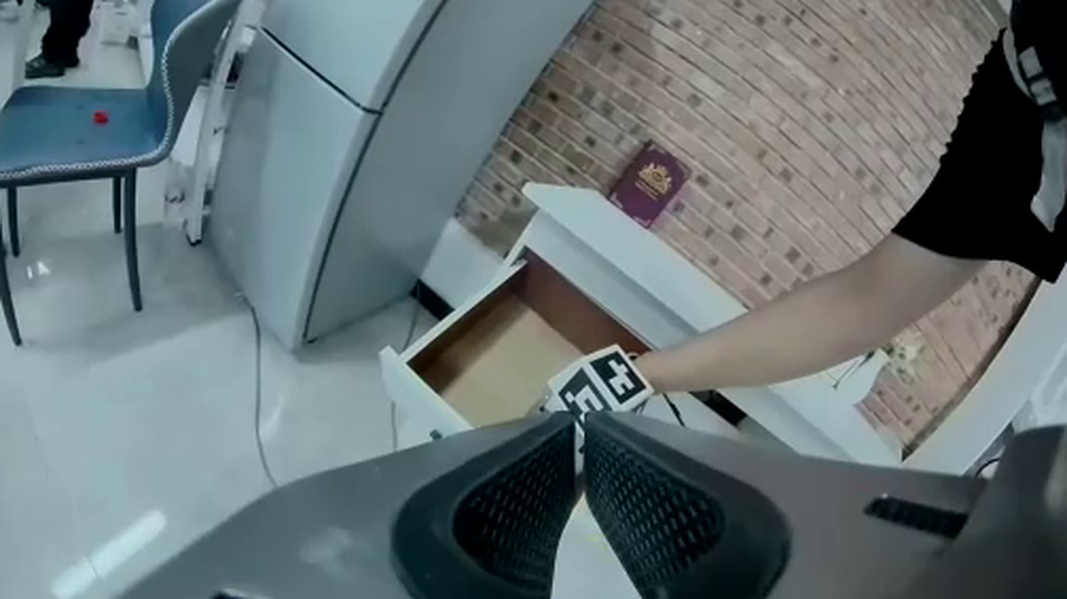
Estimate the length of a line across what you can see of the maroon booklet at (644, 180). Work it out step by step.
Real size ≈ 16.0 cm
Opposite edges: (627, 167), (671, 200)
Size in pixels = √((671 - 627)² + (200 - 167)²) = 55 px
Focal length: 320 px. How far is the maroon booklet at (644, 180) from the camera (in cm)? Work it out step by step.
Distance from the camera = focal length · real size / size in pixels = 320 · 16.0 / 55 = 93.1 cm
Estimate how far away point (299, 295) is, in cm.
59.7
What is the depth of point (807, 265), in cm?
88.3
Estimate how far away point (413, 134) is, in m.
0.615
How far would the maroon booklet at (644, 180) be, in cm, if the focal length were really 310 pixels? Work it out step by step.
Distance from the camera = focal length · real size / size in pixels = 310 · 16.0 / 55 = 90.2 cm
